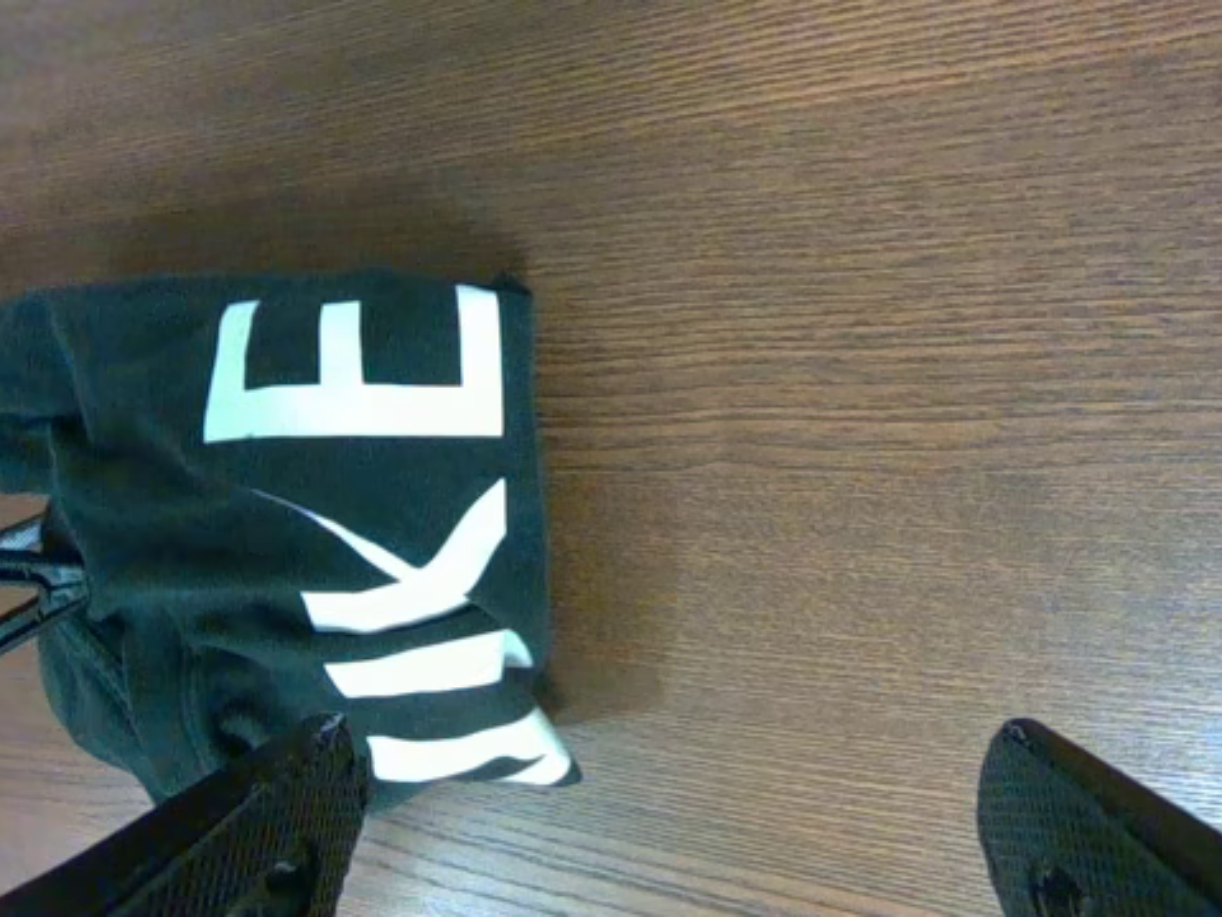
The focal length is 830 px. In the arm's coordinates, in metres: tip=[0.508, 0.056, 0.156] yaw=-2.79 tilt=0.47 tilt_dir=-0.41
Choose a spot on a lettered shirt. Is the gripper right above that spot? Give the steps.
Lettered shirt: at (322, 510)
Going straight down, the gripper lands at: (862, 517)
Error right in the picture ≈ -0.131 m
Error up in the picture ≈ 0.006 m
Picture right, in the arm's axes = (cos(yaw), sin(yaw)) = (cos(-2.79), sin(-2.79)) = (-0.939, -0.344)
Picture up, in the arm's axes = (-sin(yaw), cos(yaw)) = (0.344, -0.939)
Move = error right · picture right + error up · picture up = -0.131 · (-0.939, -0.344) + 0.006 · (0.344, -0.939) = (0.125, 0.039) m
New position = tip + move = (0.508, 0.056) + (0.125, 0.039) = (0.633, 0.095) m
Distance to move = √(0.125² + 0.039²) = 0.131 m
Lined up (within 0.02 m)? 0.131 ≥ 0.02, so no
